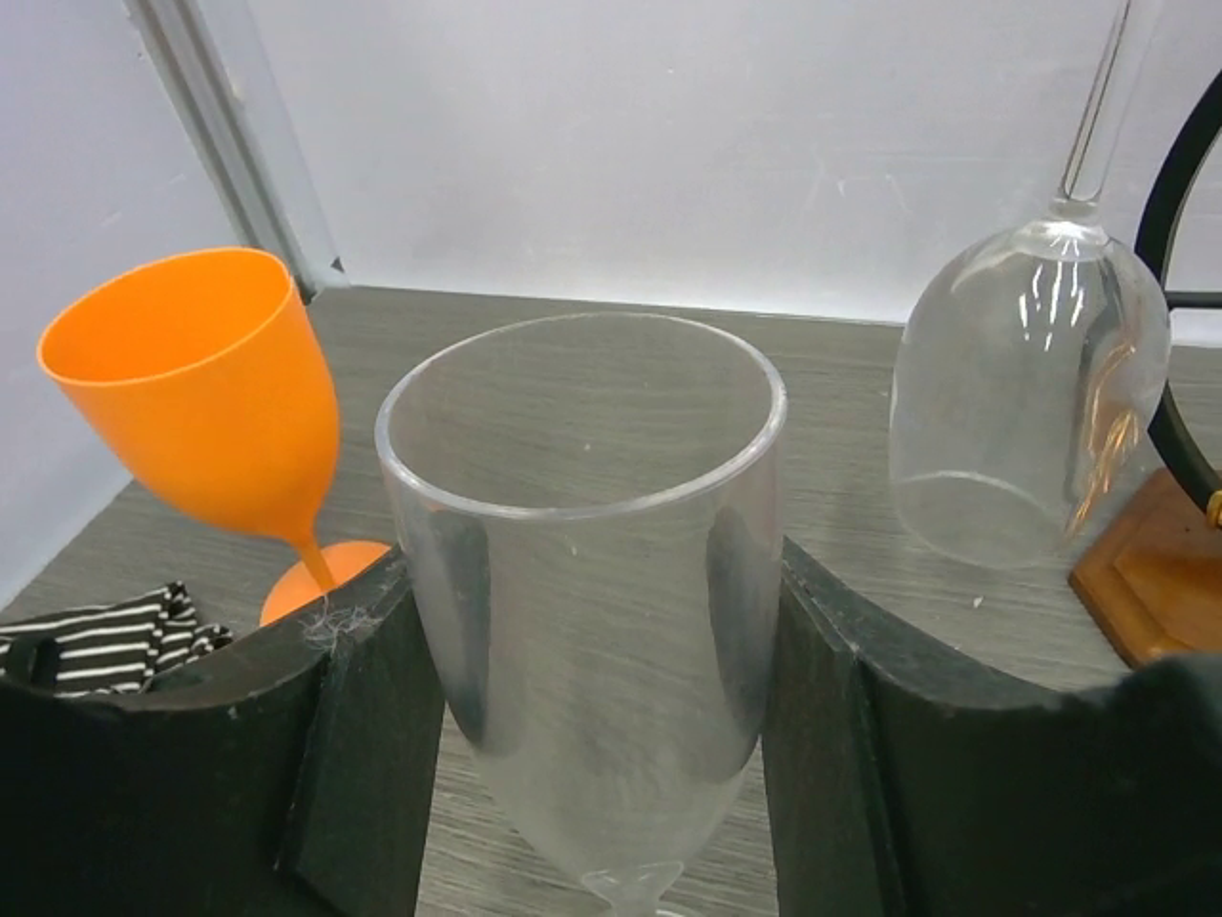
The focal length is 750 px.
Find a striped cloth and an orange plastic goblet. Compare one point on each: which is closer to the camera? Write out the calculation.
Striped cloth: pixel (83, 650), depth ≈ 33.3 cm
Orange plastic goblet: pixel (188, 316), depth ≈ 28.0 cm
Compare the depths: 28.0 < 33.3
Closer to the camera: orange plastic goblet
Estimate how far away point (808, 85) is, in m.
0.422
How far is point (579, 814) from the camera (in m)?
0.119
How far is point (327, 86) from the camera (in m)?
0.503
